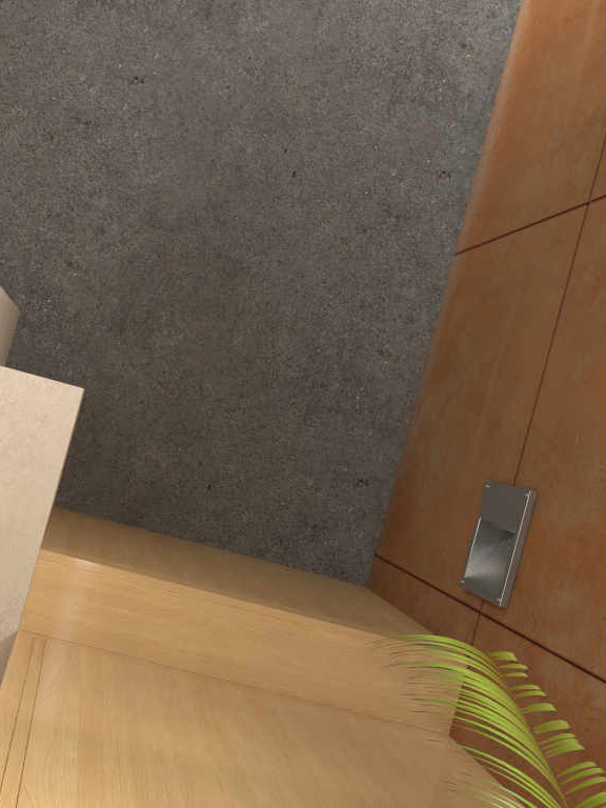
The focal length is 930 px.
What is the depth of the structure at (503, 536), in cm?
212.2
